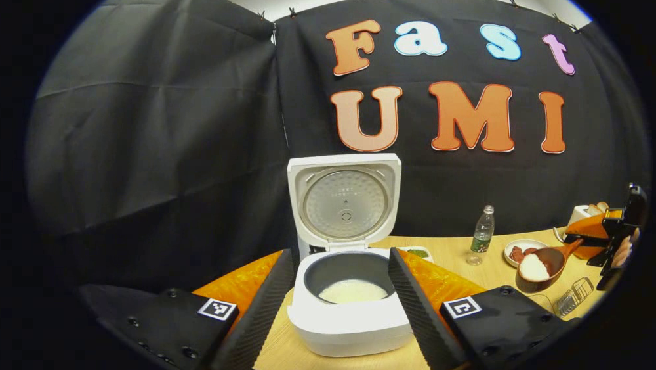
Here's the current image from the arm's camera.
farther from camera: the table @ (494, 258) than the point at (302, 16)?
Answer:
no
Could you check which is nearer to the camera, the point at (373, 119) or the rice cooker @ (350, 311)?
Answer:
the rice cooker @ (350, 311)
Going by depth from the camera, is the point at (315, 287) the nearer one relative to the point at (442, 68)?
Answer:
yes
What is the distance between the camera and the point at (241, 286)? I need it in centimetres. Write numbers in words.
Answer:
ten centimetres
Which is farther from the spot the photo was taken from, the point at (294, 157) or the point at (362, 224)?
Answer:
the point at (294, 157)
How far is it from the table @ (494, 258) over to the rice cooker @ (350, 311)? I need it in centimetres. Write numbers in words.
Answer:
fifty-nine centimetres
